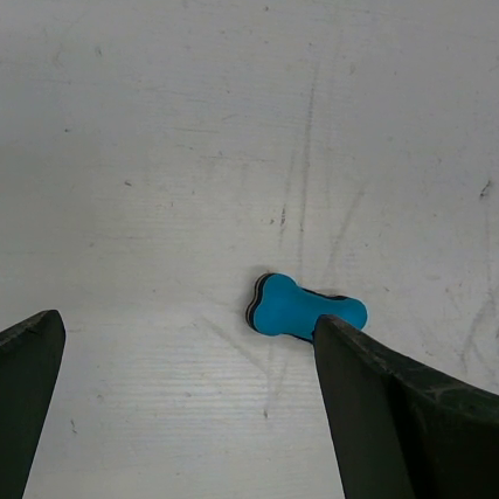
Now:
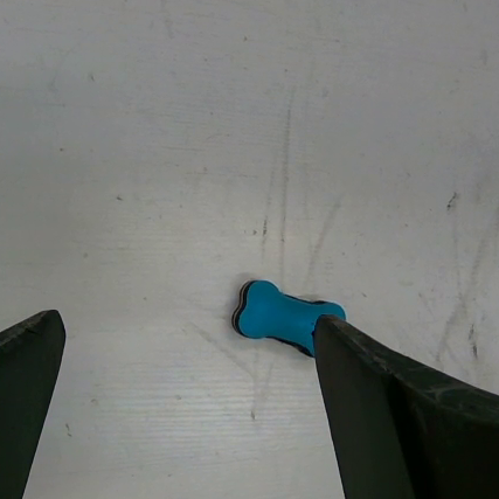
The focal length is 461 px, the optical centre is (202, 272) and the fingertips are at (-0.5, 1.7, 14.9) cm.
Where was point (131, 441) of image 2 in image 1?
[138, 438]
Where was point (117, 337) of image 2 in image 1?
[124, 331]
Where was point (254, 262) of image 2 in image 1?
[270, 253]
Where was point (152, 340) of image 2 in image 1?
[161, 335]
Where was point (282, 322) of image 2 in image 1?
[298, 318]
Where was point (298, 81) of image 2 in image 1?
[323, 56]
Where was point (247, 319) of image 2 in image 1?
[261, 314]
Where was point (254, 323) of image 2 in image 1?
[269, 318]
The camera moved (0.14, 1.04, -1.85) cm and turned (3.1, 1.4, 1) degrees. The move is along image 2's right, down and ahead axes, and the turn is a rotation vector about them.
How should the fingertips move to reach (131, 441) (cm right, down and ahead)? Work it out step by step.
Same point in image 1: (138, 438)
Lens distortion: small
Without the rotation = (138, 438) rotated by (-3.1, -1.4, -1) degrees = (128, 469)
Shift in y = 469 − 441 = 28 px
Pixels from centre = 469 − 272 = 197 px
Depth = (focal length × move down − pixels from centre × move ahead) / shift = (461 × 1.04 − 197 × (-1.85)) / 28 = (479.44 − (-364.45)) / 28 = 843.89 / 28 = 30.1 cm
Right of the camera = (x − centre x) × depth / focal length = (131 − 202) × 30.1 / 461 = -4.6 cm
Down from the camera = (y − centre y) × depth / focal length = (441 − 272) × 30.1 / 461 = 11.0 cm
From the fingertips = (right, down, depth) − fingertips = (-4.6, 11.0, 30.1) − (-0.5, 1.7, 14.9) = (-4.1, 9.3, 15.2) cm
Between the fingers? no
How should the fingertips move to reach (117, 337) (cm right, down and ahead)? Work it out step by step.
Same point in image 1: (124, 331)
Lens distortion: small
Without the rotation = (124, 331) rotated by (-3.1, -1.4, -1) degrees = (113, 358)
Shift in y = 358 − 337 = 21 px
Pixels from centre = 358 − 272 = 86 px
Depth = (focal length × move down − pixels from centre × move ahead) / shift = (461 × 1.04 − 86 × (-1.85)) / 21 = (479.44 − (-159.1)) / 21 = 638.54 / 21 = 30.4 cm
Right of the camera = (x − centre x) × depth / focal length = (117 − 202) × 30.4 / 461 = -5.6 cm
Down from the camera = (y − centre y) × depth / focal length = (337 − 272) × 30.4 / 461 = 4.3 cm
From the fingertips = (right, down, depth) − fingertips = (-5.6, 4.3, 30.4) − (-0.5, 1.7, 14.9) = (-5.1, 2.6, 15.5) cm
Between the fingers? no
